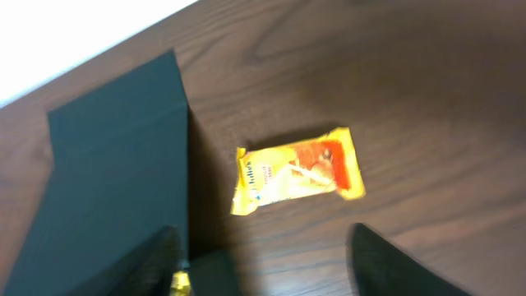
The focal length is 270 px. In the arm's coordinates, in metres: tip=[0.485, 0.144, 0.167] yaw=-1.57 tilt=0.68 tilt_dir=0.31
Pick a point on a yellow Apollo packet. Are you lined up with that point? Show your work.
Yellow Apollo packet: at (307, 168)
Going straight down, the gripper lands at: (303, 219)
Gap right in the image: about 0.007 m
Gap up in the image: about 0.046 m
Image right, in the arm's axes = (cos(yaw), sin(yaw)) = (cos(-1.57), sin(-1.57)) = (0.001, -1.000)
Image up, in the arm's axes = (-sin(yaw), cos(yaw)) = (1.000, 0.001)
Move = gap right * image right + gap up * image up = 0.007 * (0.001, -1.000) + 0.046 * (1.000, 0.001) = (0.046, -0.007) m
Goal = tip + move = (0.485, 0.144) + (0.046, -0.007) = (0.531, 0.137) m
Distance to move = sqrt(0.046^2 + (-0.007)^2) = 0.047 m
Lined up (within 0.02 m)? 0.047 >= 0.02, so no
